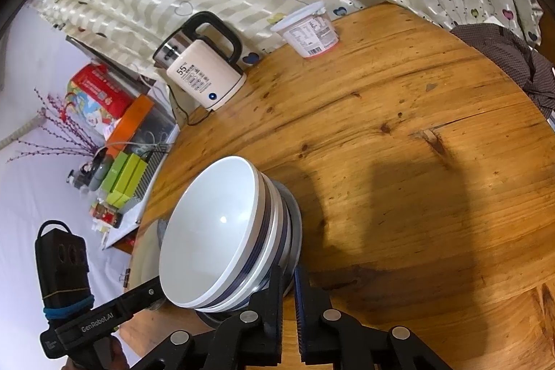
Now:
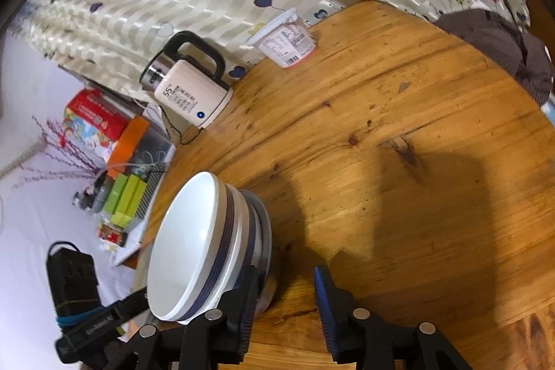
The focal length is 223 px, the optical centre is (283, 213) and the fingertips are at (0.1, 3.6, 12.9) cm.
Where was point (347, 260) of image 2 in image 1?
[385, 233]
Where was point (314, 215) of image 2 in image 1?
[349, 192]
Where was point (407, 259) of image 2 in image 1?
[441, 233]
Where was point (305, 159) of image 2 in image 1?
[337, 141]
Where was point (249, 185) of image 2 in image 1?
[274, 163]
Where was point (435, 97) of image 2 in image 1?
[460, 99]
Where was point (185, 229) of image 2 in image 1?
[207, 213]
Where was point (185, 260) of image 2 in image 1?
[207, 246]
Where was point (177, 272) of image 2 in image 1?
[197, 259]
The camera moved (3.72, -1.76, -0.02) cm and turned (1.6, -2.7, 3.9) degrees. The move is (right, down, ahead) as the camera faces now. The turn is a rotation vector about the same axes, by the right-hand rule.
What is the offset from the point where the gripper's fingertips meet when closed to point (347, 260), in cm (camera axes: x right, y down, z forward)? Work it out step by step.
Match in image 1: (385, 233)
Lens distortion: too large to triangulate
Estimated depth ≈ 13.8 cm
Right of the camera ≈ 4.1 cm
Down from the camera ≈ 3.0 cm
Offset = (right, down, depth) - fingertips = (4.1, 3.0, 13.8) - (0.1, 3.6, 12.9) = (4.0, -0.6, 0.9) cm
If I closed now, would that point be between the fingertips? maybe
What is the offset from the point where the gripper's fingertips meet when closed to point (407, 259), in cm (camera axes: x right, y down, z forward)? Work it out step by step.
Match in image 1: (441, 233)
Lens distortion: too large to triangulate
Estimated depth ≈ 11.2 cm
Right of the camera ≈ 7.1 cm
Down from the camera ≈ 2.6 cm
Offset = (right, down, depth) - fingertips = (7.1, 2.6, 11.2) - (0.1, 3.6, 12.9) = (7.0, -1.0, -1.7) cm
If I closed now, would that point be between the fingertips? no
